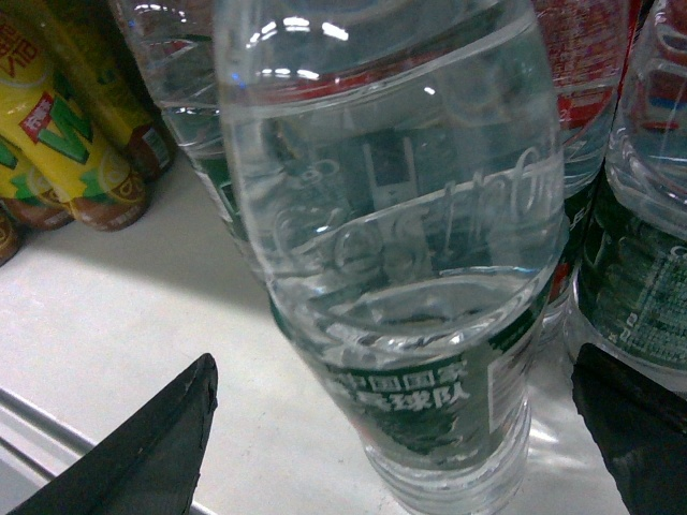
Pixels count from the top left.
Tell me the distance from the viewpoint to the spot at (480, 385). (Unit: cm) 7.7 cm
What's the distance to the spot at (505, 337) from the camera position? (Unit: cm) 7.2 cm
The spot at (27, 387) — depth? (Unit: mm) 282 mm
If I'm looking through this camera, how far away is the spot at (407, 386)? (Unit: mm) 72 mm
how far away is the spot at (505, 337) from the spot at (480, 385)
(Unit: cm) 1.1 cm
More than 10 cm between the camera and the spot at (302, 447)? yes
